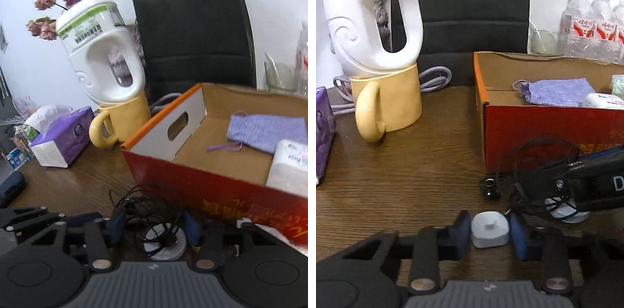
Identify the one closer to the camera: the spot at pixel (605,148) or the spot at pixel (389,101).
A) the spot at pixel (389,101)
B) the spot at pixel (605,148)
B
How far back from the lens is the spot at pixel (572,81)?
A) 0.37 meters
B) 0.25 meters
A
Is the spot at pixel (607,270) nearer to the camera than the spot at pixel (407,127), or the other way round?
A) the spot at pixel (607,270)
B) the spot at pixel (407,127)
A
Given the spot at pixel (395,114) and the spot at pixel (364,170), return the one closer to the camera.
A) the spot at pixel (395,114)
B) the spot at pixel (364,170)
B
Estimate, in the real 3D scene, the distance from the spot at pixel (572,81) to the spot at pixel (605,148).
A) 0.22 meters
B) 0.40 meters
A
